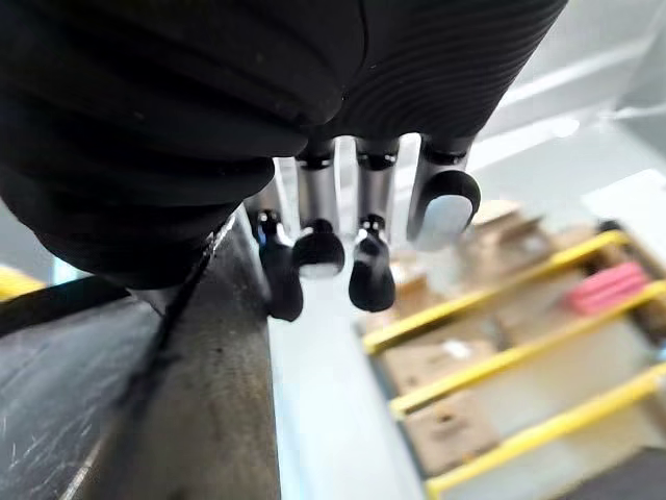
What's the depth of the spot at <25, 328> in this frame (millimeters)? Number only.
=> 152
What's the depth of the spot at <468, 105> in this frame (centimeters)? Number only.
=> 7.6
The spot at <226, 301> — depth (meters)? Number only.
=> 0.080
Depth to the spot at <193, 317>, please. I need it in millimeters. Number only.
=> 64
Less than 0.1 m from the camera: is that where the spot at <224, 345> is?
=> yes
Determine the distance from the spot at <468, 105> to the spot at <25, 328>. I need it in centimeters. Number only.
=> 21.0
